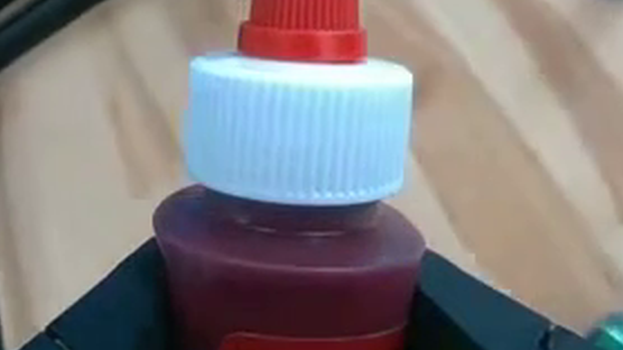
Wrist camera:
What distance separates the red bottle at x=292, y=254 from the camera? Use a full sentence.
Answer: The red bottle at x=292, y=254 sits 82 millimetres from the camera.
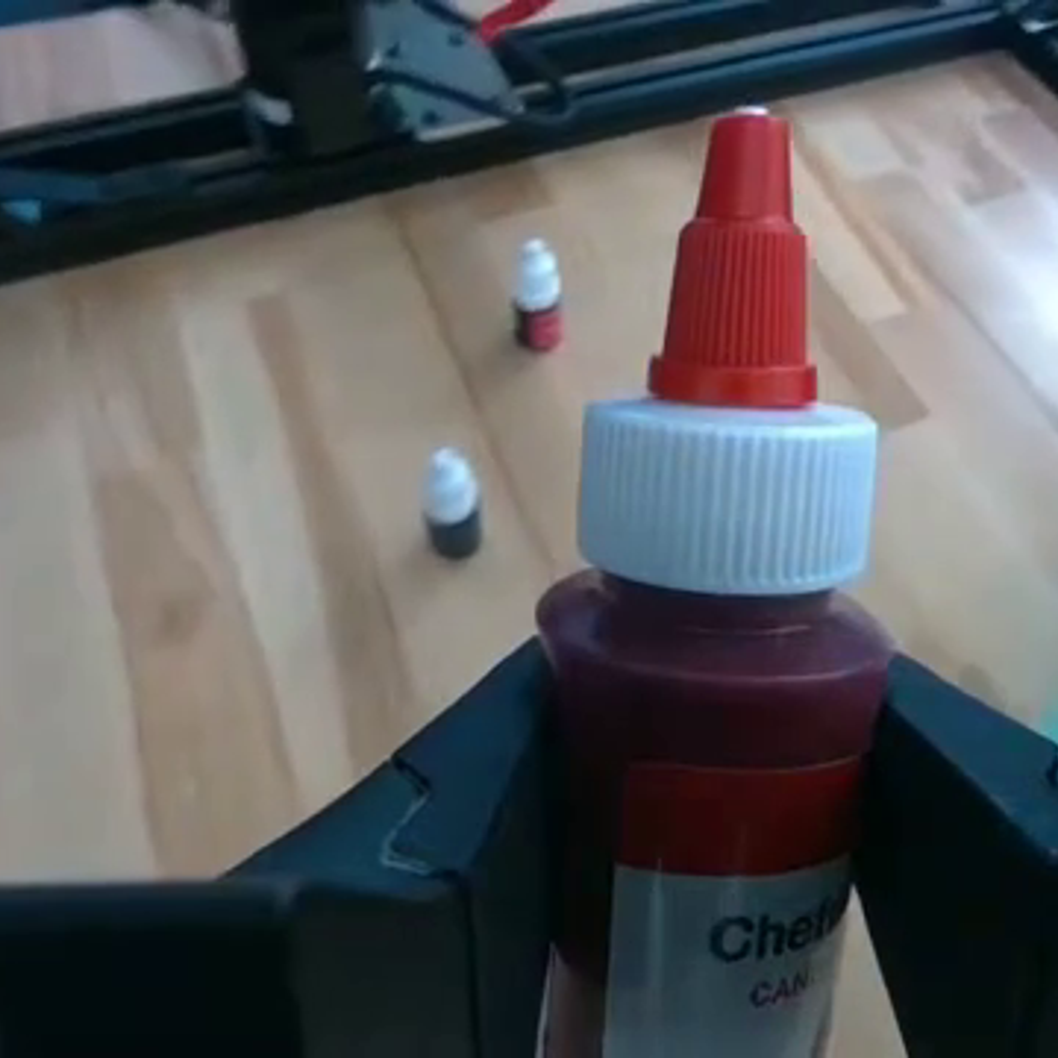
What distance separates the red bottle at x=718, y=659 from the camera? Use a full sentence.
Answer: The red bottle at x=718, y=659 sits 83 millimetres from the camera.
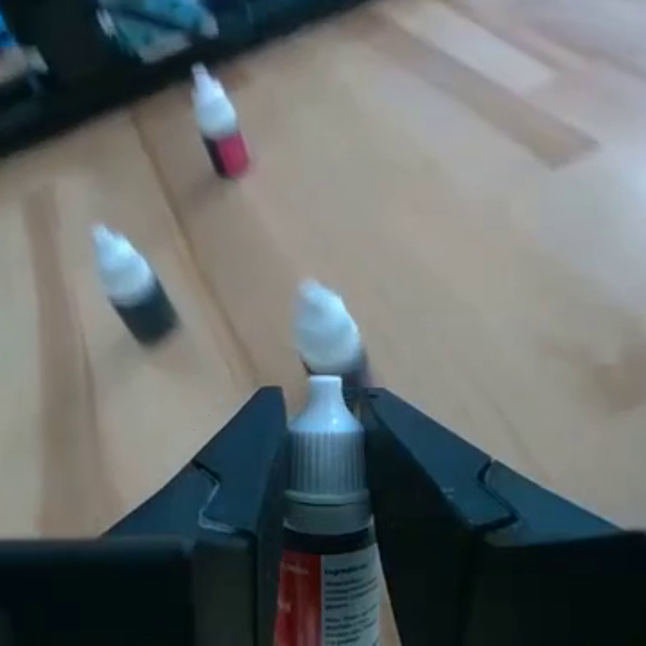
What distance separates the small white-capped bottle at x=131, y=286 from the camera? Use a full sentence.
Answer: The small white-capped bottle at x=131, y=286 sits 203 millimetres from the camera.
